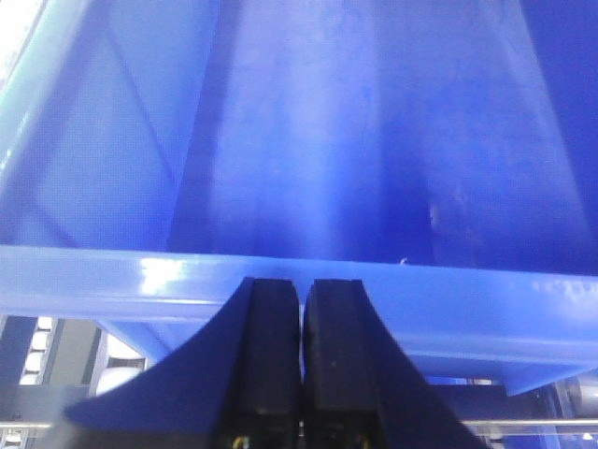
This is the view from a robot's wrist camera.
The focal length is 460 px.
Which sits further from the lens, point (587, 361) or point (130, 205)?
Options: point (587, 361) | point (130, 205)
point (130, 205)
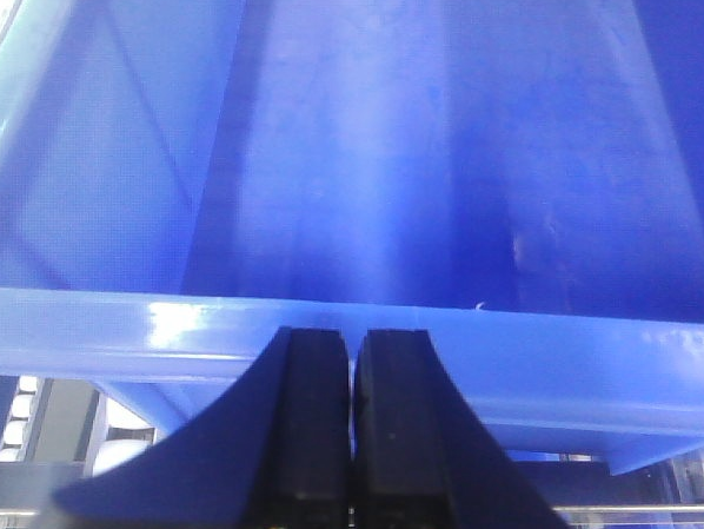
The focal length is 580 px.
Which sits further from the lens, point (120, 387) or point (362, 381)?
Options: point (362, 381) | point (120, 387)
point (120, 387)
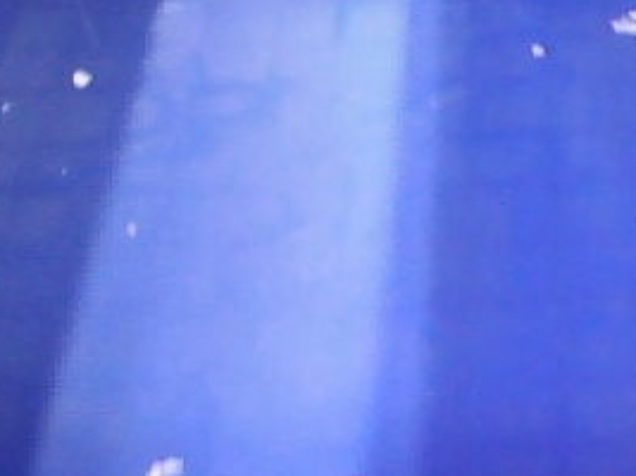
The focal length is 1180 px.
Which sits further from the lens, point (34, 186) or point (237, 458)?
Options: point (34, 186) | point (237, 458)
point (34, 186)
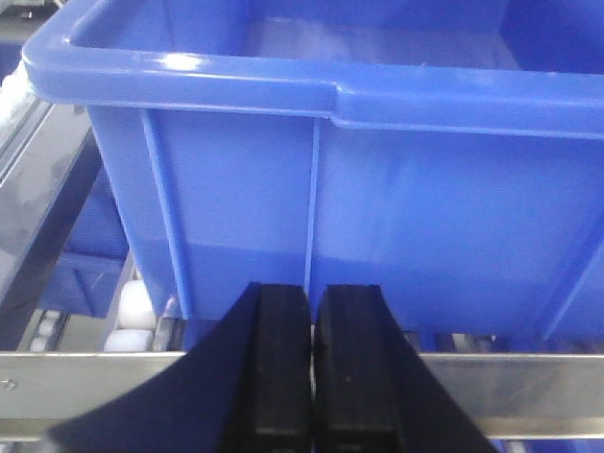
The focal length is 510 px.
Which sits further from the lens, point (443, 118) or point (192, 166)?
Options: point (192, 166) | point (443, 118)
point (192, 166)
